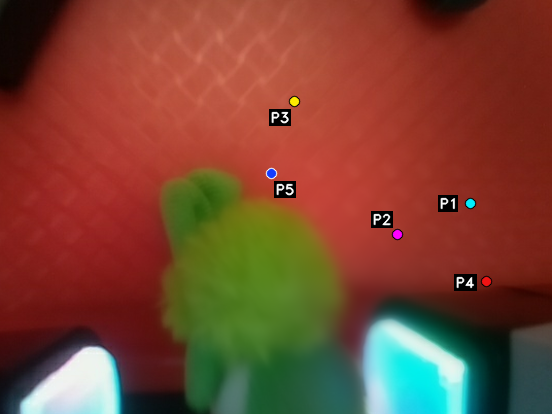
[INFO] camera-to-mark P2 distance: 10.2 centimetres.
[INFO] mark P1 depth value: 10.5 centimetres.
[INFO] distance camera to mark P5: 9.4 centimetres.
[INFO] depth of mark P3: 9.3 centimetres.
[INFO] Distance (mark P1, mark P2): 2.5 centimetres.
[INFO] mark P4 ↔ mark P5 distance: 7.8 centimetres.
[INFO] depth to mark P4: 11.0 centimetres.
